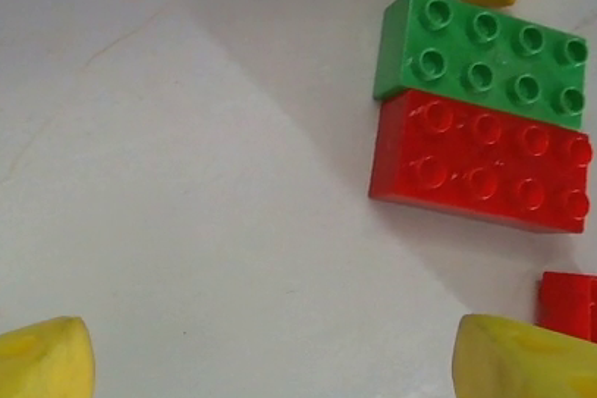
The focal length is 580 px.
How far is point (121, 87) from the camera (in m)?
0.168
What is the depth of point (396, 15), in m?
0.180
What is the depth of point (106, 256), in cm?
15.9
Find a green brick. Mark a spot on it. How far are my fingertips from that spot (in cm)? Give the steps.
Where the fingertips would meet: at (272, 346), depth ≈ 9.4 cm
Green brick: at (449, 47), depth ≈ 17.3 cm
Ahead = object depth − fingertip depth = 17.3 − 9.4 = 7.9 cm
Right of the fingertips ≈ 5.4 cm
Down from the fingertips ≈ -6.0 cm
Straight-line distance = √(ahead² + right² + down²) = √(7.9² + 5.4² + (-6.0)²) = 11.3 cm
